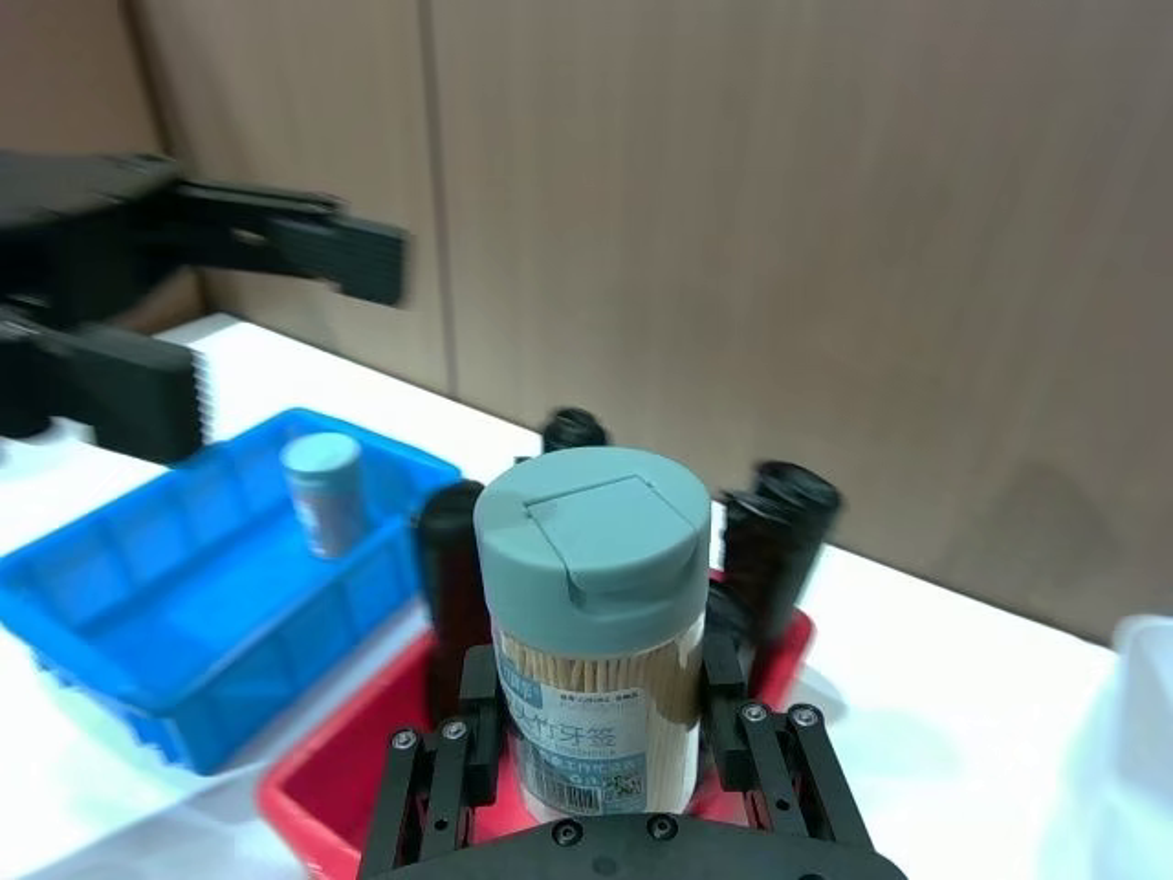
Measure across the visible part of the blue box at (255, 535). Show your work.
True size: about 24.3 cm
Endpoints: (83, 688), (372, 433)
Size in the image = sqrt((372 - 83)^2 + (688 - 433)^2) = 385 px
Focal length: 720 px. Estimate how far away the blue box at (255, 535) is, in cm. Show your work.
Distance = focal length * true size / size in the image = 720 * 24.3 / 385 = 45.4 cm
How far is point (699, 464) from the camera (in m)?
0.604
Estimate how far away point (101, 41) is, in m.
0.723
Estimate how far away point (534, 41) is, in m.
0.517
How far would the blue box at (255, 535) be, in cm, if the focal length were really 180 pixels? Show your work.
Distance = focal length * true size / size in the image = 180 * 24.3 / 385 = 11.4 cm
